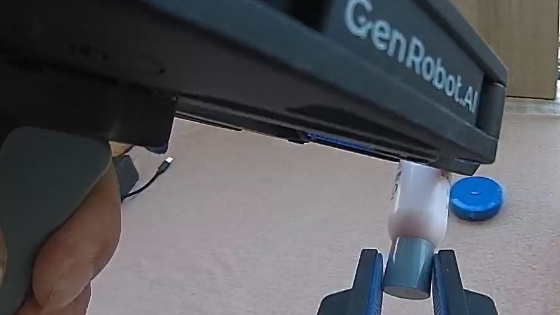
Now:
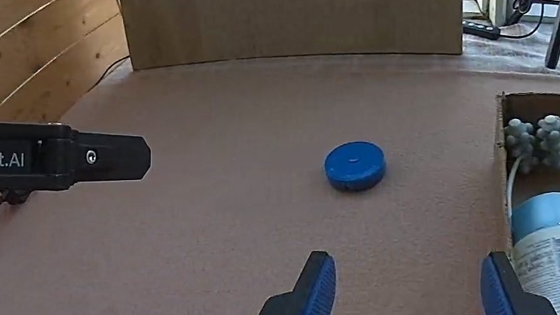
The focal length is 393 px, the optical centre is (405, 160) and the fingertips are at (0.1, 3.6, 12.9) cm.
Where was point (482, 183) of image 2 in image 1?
out of view
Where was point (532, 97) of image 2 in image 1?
out of view
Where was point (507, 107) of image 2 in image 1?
out of view
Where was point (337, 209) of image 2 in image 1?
[463, 236]
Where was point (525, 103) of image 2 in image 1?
out of view
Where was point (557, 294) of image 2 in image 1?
out of view
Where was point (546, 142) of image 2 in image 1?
out of view
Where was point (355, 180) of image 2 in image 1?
[478, 211]
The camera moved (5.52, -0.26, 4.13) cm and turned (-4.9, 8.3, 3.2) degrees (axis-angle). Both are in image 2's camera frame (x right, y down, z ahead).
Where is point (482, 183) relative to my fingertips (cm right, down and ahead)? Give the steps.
In image 1: out of view, so can't triangulate
Depth ≈ 30.8 cm
Right of the camera = (x - centre x) * depth / focal length = (482 - 405) * 30.8 / 393 = 6.0 cm
Down from the camera = (y - centre y) * depth / focal length = (183 - 160) * 30.8 / 393 = 1.8 cm
From the fingertips = (right, down, depth) - fingertips = (6.0, 1.8, 30.8) - (0.1, 3.6, 12.9) = (5.9, -1.8, 17.9) cm
Between the fingers? no
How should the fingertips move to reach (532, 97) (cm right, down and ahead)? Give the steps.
In image 1: out of view, so can't triangulate
Depth ≈ 28.5 cm
Right of the camera ≈ 9.6 cm
Down from the camera ≈ -4.8 cm
From the fingertips = (right, down, depth) - fingertips = (9.6, -4.8, 28.5) - (0.1, 3.6, 12.9) = (9.5, -8.4, 15.6) cm
Between the fingers? no
